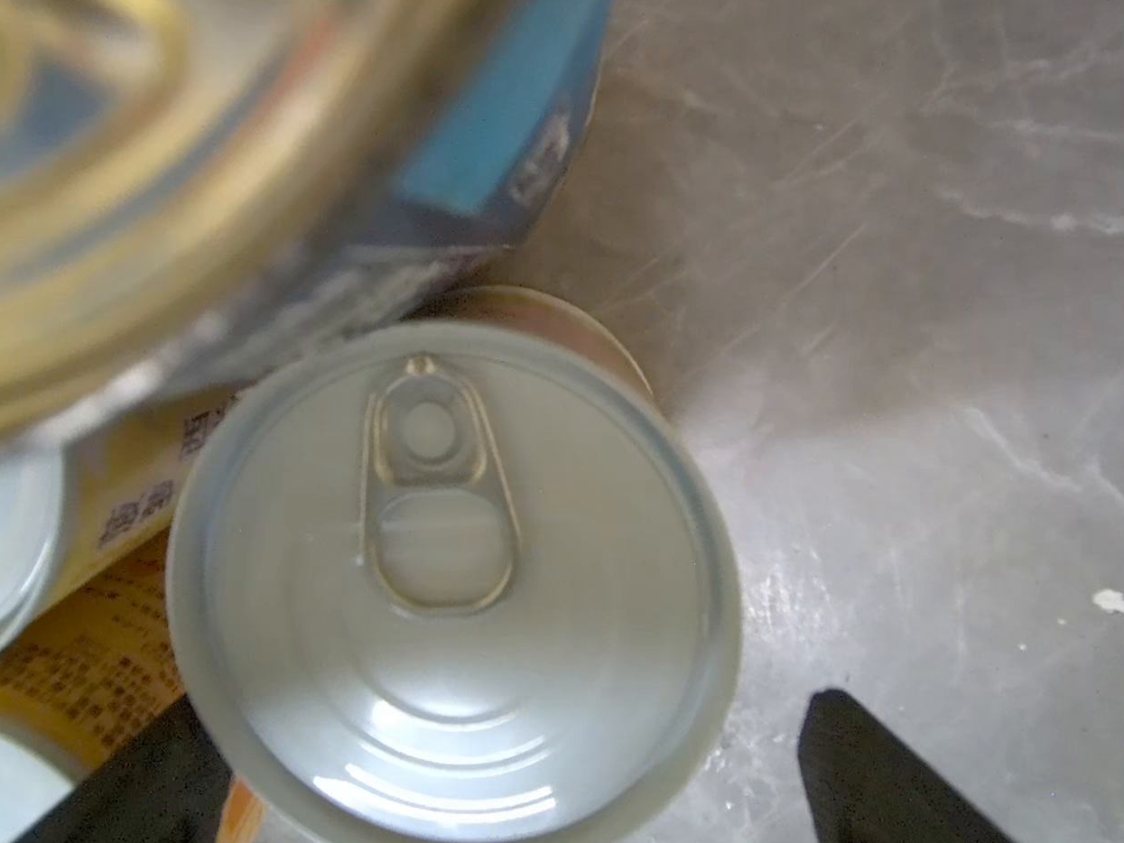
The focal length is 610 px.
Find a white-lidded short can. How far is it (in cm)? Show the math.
Pixel: (453, 579)
Edges: (194, 705), (714, 504)
Size in the image = √((714 - 194)² + (705 - 504)²) = 557 px
Actual size ≈ 7.7 cm
Depth = focal length · actual size / size in the image = 610 · 7.7 / 557 = 8.4 cm
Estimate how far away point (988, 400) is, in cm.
13.3
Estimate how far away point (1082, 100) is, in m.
0.12
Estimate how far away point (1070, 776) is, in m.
0.15
